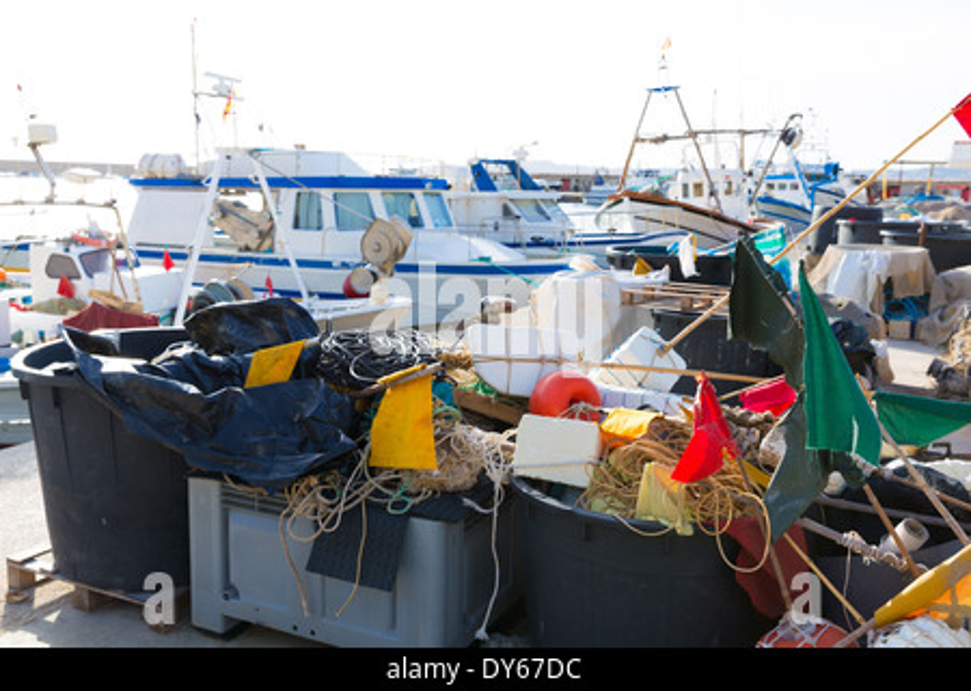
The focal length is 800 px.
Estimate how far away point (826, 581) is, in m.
2.52
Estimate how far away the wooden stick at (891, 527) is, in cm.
244.7
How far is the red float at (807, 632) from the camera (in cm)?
246.7
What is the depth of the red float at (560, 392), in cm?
355.5
